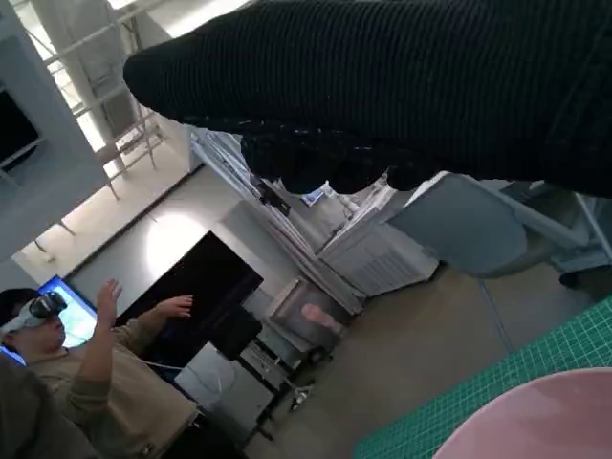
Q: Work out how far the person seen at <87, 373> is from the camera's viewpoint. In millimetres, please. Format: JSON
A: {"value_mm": 1004}
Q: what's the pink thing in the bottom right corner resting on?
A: a green mat with grid lines
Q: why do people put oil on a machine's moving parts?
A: oil cuts down friction so the parts move smoothly and wear out more slowly.
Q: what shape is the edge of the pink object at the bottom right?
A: its edge is curved, like part of a circle.
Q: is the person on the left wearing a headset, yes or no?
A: yes
